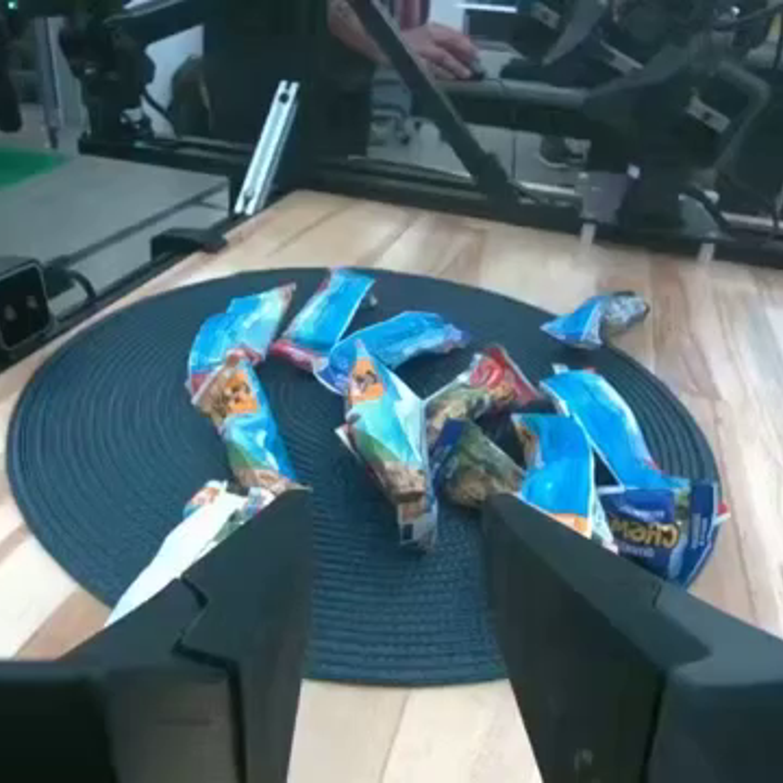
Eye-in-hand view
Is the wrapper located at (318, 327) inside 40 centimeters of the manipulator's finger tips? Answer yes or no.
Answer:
Yes.
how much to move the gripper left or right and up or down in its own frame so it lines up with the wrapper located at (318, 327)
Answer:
2.0 centimeters to the left; 5.5 centimeters down.
